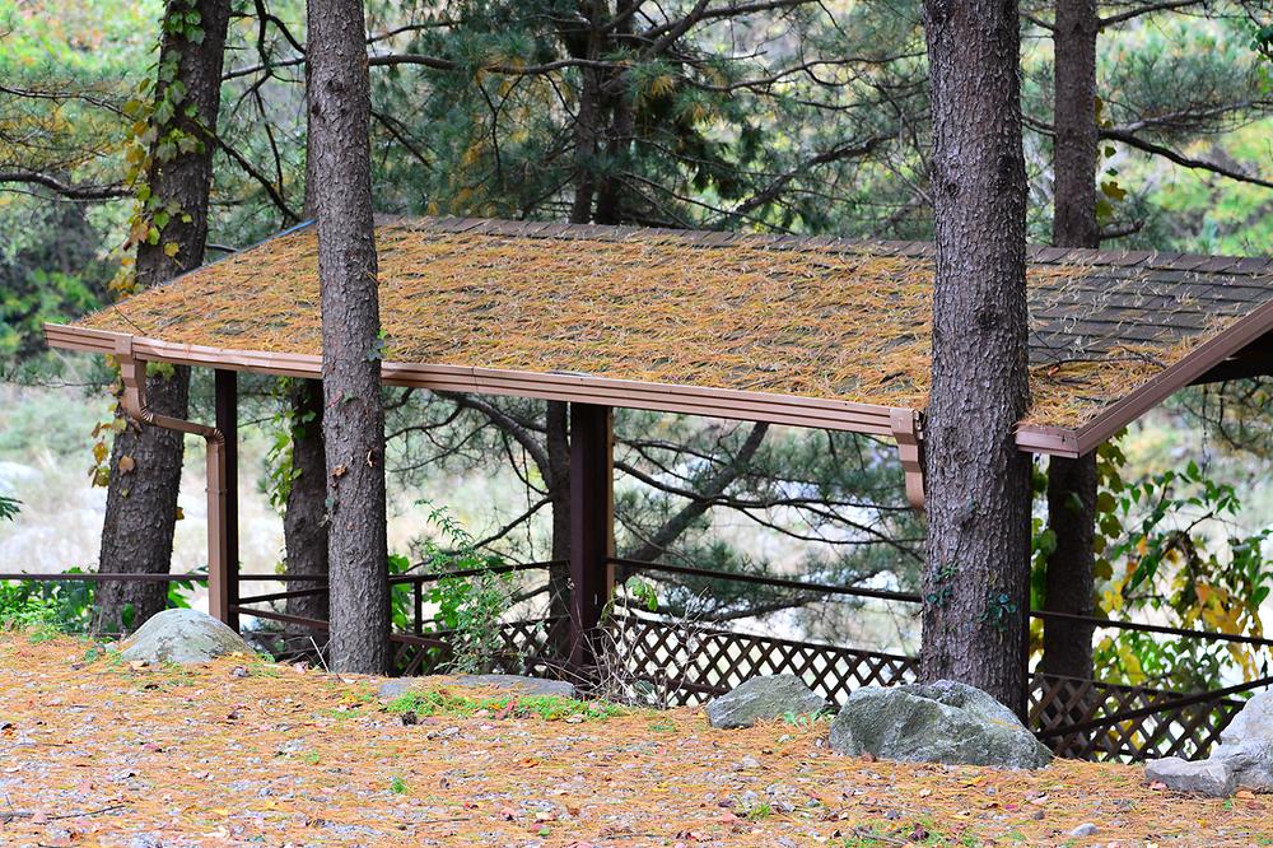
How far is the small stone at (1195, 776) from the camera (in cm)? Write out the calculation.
Edges: (1144, 775), (1235, 778)
True span ≈ 33.2 cm
Span in the image = sqrt((1235 - 1144)^2 + (778 - 775)^2) = 91 px
Focal length ≈ 2890 px
Depth = focal length * true span / span in the image = 2890 * 33.2 / 91 = 1054.4 cm
